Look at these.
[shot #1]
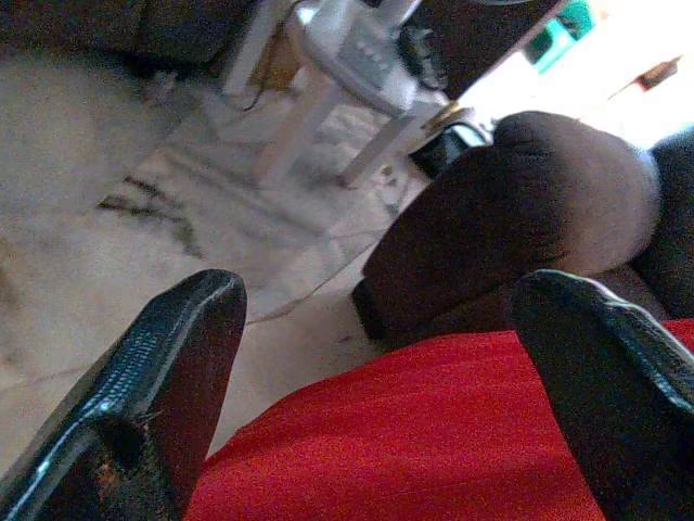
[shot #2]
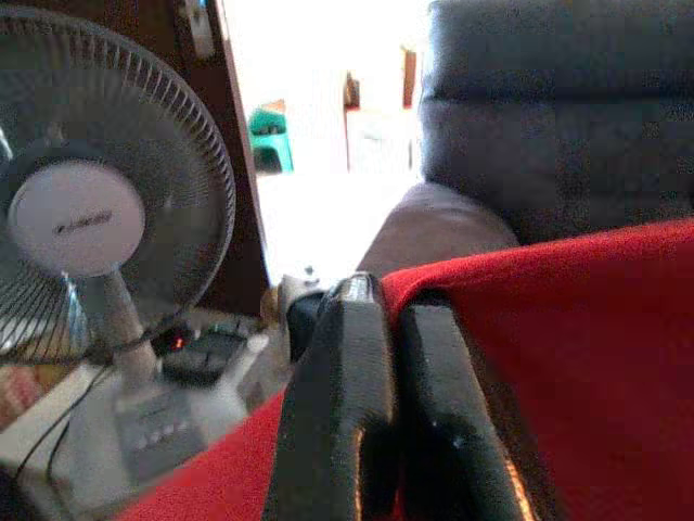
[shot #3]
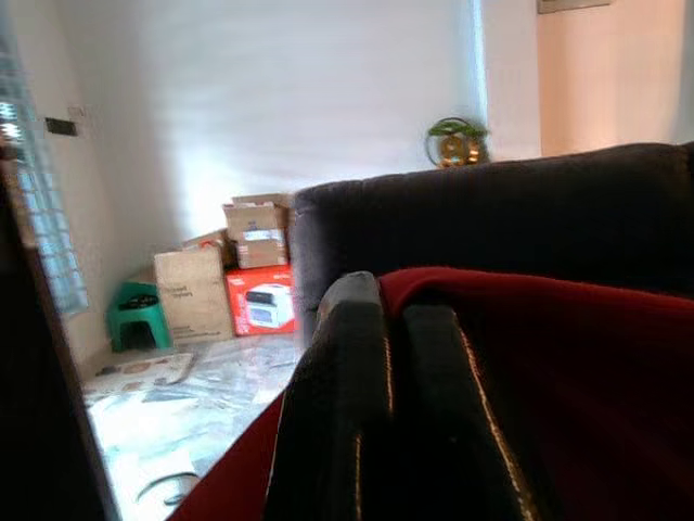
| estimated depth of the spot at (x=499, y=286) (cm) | 7.8 |
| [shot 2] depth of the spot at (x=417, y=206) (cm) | 84.2 |
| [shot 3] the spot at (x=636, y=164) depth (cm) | 77.0 |
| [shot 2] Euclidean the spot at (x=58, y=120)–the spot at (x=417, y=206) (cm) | 58.4 |
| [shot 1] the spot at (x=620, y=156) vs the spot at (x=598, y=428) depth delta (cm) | 70.1 |
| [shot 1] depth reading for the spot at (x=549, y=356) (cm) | 9.0 |
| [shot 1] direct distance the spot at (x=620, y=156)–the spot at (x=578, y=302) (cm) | 84.2 |
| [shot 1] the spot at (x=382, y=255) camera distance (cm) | 89.7 |
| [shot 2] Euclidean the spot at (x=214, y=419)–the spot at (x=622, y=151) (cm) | 88.1 |
